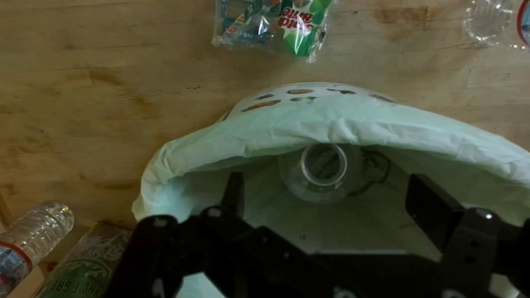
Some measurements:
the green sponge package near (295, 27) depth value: 12.9 inches.
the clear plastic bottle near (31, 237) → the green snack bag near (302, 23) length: 17.8 inches.
